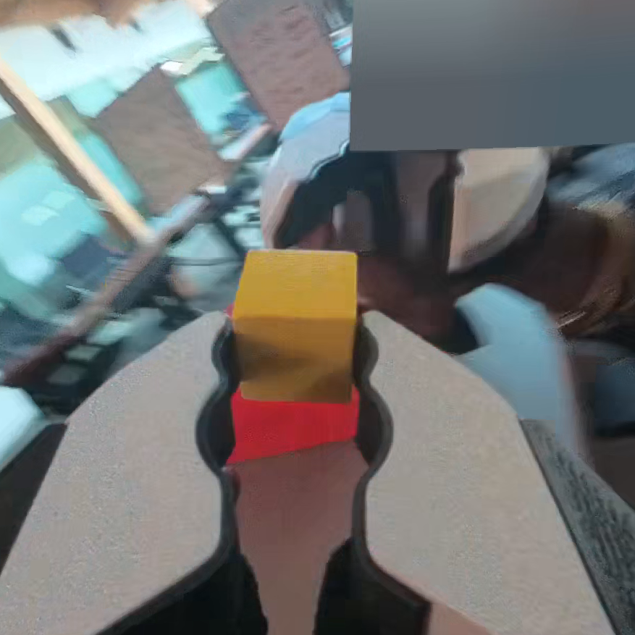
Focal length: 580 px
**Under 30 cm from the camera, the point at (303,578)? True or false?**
False

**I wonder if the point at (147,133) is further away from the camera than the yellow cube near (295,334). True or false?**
True

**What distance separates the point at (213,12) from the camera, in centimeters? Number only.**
143.4

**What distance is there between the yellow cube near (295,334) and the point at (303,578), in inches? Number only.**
14.1

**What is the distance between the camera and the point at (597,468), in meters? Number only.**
0.468

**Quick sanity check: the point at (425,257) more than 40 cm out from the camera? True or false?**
False

